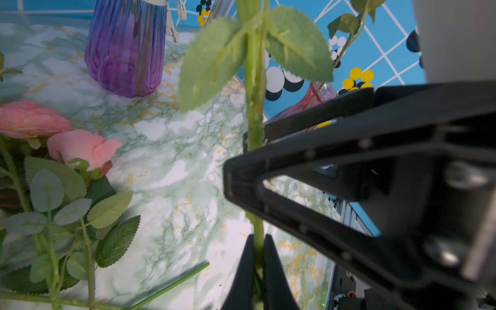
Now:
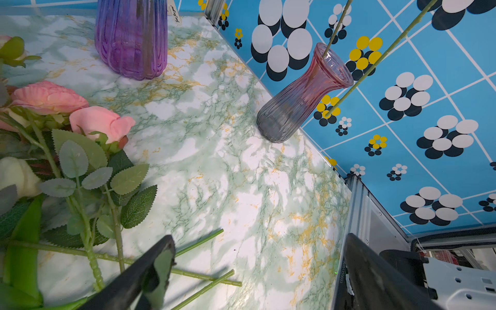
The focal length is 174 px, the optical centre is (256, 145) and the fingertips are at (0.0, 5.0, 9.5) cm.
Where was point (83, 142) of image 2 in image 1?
[60, 171]
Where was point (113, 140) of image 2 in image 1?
[95, 167]
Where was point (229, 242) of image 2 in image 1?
[215, 277]
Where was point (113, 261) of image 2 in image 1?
[82, 307]
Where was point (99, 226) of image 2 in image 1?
[69, 267]
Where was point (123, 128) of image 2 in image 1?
[107, 153]
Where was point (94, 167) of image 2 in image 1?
[70, 198]
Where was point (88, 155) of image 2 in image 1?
[64, 185]
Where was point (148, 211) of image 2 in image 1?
[128, 246]
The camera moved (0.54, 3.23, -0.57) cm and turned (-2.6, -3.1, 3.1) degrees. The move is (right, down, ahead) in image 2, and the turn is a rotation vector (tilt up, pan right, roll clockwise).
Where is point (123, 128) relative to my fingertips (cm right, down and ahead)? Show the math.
Match in image 1: (107, 153)
Lens distortion: small
Without the rotation = (107, 153) rotated by (2.6, 3.1, -3.1) degrees = (123, 152)
Parallax in y = 152 − 128 = 24 px
Pixels from centre = 152 − 145 = 7 px
Depth = (focal length × move down − pixels from centre × move ahead) ÷ parallax = (174 × 3.23 − 7 × (-0.57)) ÷ 24 = (562.02 − (-3.99)) ÷ 24 = 566.01 ÷ 24 = 23.6 cm
Right of the camera ≈ -18.2 cm
Down from the camera ≈ -2.2 cm
Offset = (right, down, depth) − fingertips = (-18.2, -2.2, 23.6) − (0.0, 5.0, 9.5) = (-18.2, -7.2, 14.1) cm
Between the fingers? no
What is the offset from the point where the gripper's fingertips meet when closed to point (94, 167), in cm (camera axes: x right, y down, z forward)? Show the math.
Match in image 1: (70, 198)
Lens distortion: small
Without the rotation = (70, 198) rotated by (2.6, 3.1, -3.1) degrees = (94, 196)
Parallax in y = 196 − 167 = 29 px
Pixels from centre = 196 − 145 = 51 px
Depth = (focal length × move down − pixels from centre × move ahead) ÷ parallax = (174 × 3.23 − 51 × (-0.57)) ÷ 29 = (562.02 − (-29.07)) ÷ 29 = 591.09 ÷ 29 = 20.4 cm
Right of the camera ≈ -19.1 cm
Down from the camera ≈ 2.4 cm
Offset = (right, down, depth) − fingertips = (-19.1, 2.4, 20.4) − (0.0, 5.0, 9.5) = (-19.1, -2.6, 10.9) cm
Between the fingers? no
